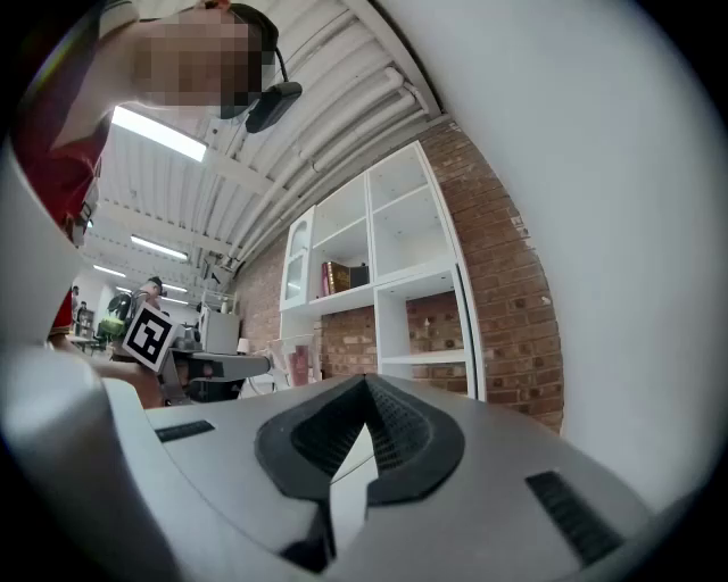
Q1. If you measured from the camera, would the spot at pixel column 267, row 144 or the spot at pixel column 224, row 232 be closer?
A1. the spot at pixel column 267, row 144

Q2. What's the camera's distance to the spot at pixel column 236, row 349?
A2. 233.4 centimeters

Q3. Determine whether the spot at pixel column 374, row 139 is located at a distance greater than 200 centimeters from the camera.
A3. nope

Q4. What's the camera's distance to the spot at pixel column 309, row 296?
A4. 86.8 centimeters

